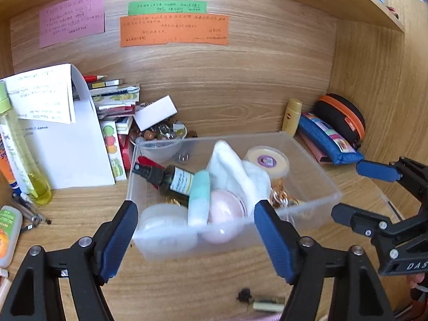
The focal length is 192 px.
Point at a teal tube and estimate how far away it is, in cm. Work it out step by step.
Position in the image: (199, 198)
Endpoints: (188, 197), (210, 198)
Span in pixels = sqrt((210 - 188)^2 + (198 - 197)^2) = 22 px
True span ≈ 2.3 cm
Distance from the camera = focal length * true span / span in pixels = 192 * 2.3 / 22 = 20.1 cm
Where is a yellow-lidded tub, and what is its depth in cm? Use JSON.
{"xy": [266, 161], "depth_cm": 26.5}
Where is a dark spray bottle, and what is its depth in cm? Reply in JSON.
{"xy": [165, 178], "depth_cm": 22.8}
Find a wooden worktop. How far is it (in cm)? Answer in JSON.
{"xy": [172, 288], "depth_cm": 17.5}
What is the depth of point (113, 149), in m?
0.286
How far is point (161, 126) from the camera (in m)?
0.336
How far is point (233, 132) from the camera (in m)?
0.457
